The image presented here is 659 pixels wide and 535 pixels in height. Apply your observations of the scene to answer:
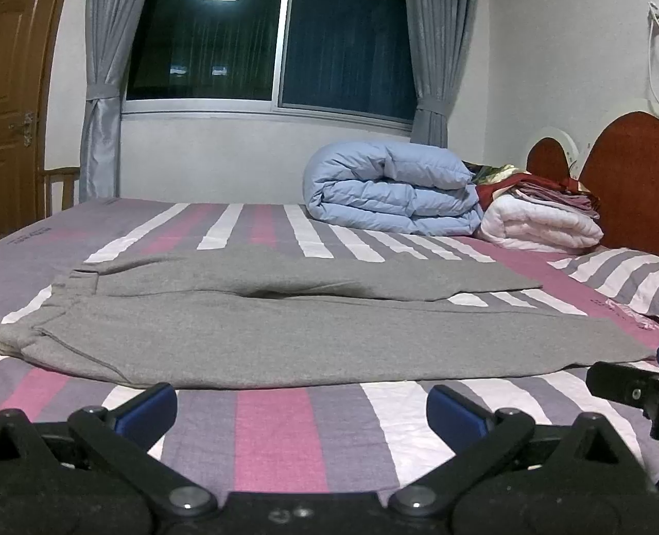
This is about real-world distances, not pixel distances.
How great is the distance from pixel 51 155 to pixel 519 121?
2.470 meters

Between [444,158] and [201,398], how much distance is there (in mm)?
1047

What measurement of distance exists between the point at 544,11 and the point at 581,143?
0.799 metres

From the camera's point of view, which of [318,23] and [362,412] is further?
[318,23]

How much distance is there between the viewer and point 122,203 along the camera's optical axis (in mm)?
1221

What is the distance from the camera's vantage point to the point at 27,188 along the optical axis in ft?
5.075

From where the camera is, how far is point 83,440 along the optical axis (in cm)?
6.7

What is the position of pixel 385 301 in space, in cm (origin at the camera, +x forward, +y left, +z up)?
(51.3, -7.6, -4.5)

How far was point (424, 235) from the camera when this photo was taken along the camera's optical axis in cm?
112.8

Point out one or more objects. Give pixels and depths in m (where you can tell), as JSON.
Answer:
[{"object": "striped bed", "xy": [271, 441], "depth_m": 0.232}, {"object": "grey pants", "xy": [261, 333], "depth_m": 0.387}, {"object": "rolled blue duvet", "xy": [390, 189], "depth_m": 1.100}, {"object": "dark window", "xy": [271, 35]}]

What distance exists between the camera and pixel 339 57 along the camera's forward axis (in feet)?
6.174

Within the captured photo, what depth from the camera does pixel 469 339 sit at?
0.437 m

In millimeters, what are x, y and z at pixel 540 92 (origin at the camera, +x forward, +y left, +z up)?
(1565, -1063, 891)

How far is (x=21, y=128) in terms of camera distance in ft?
4.780

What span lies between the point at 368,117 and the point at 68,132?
5.271 ft

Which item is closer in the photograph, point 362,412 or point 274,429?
point 274,429

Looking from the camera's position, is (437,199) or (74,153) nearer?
(437,199)

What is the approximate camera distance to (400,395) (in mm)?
303
